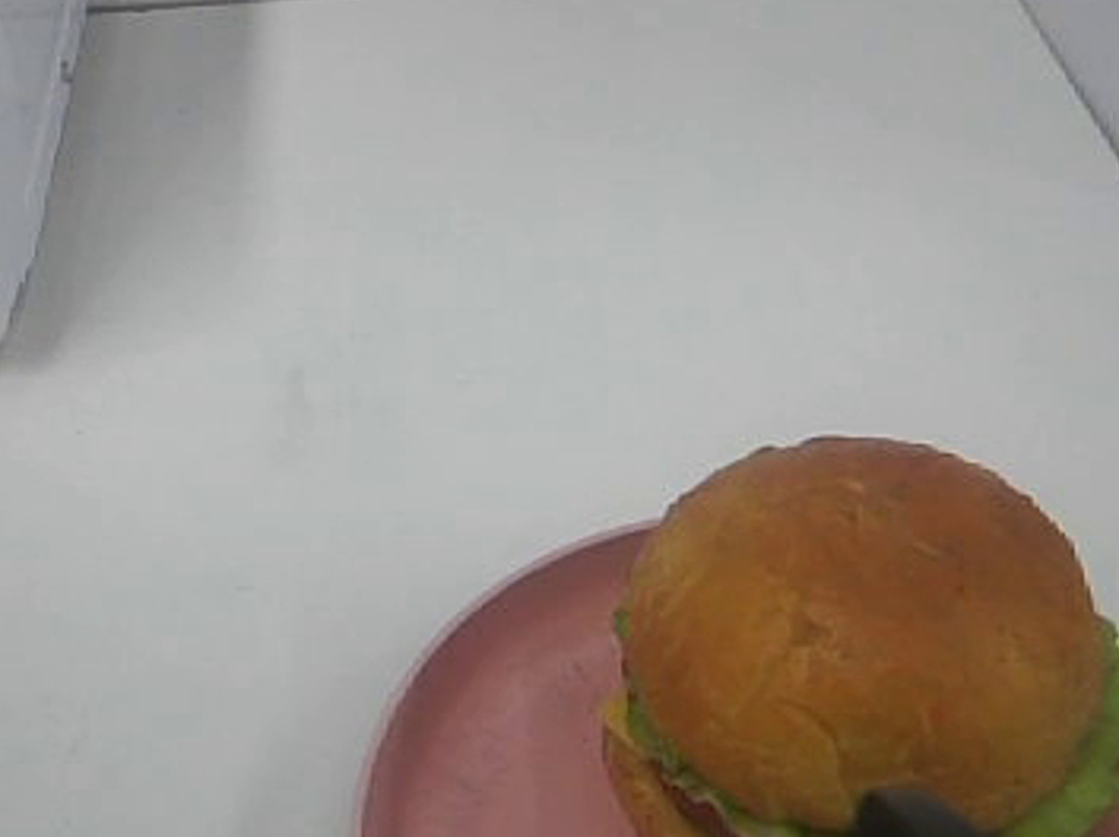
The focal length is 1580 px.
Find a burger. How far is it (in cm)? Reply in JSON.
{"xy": [854, 616], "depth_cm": 32.3}
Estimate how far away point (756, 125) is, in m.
0.60
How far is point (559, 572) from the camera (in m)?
0.43
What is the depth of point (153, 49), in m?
0.66
